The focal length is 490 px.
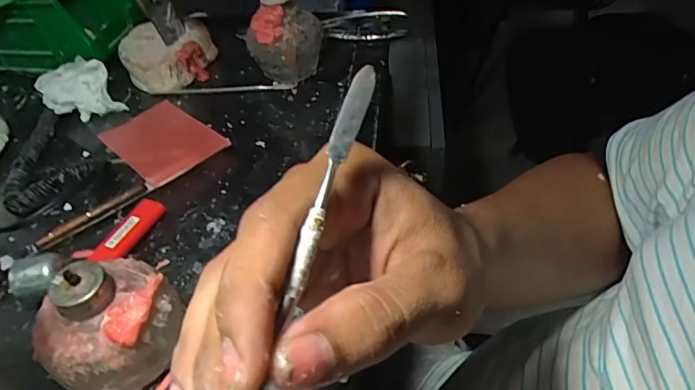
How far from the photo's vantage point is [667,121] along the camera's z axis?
32.5 cm

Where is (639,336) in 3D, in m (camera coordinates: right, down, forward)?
(0.149, 0.073, 0.251)

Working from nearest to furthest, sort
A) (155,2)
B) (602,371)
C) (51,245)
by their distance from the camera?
(602,371), (51,245), (155,2)

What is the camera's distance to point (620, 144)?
357mm

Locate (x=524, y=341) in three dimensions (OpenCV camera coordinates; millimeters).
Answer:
(126, 104, 349)

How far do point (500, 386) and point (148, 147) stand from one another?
0.34 m

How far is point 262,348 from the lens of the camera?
13.0cm

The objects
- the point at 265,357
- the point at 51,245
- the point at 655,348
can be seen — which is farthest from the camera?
the point at 51,245

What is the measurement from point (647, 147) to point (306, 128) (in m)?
0.27

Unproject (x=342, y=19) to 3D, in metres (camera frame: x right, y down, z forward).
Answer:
(-0.006, -0.200, 0.558)

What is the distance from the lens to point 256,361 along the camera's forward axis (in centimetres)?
12.8

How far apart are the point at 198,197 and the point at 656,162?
330 millimetres

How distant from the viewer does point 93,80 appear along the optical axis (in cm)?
48.2

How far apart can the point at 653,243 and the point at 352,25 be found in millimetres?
389

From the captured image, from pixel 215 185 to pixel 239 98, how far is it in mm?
119

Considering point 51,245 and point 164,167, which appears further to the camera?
point 164,167

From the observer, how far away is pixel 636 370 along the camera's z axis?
0.25 m

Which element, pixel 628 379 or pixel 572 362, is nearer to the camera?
pixel 628 379

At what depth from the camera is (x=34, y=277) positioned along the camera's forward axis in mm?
318

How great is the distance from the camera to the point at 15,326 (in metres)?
0.33

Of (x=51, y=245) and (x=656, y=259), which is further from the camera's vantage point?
(x=51, y=245)

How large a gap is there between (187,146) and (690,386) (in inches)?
14.84

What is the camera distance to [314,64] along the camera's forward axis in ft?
1.63
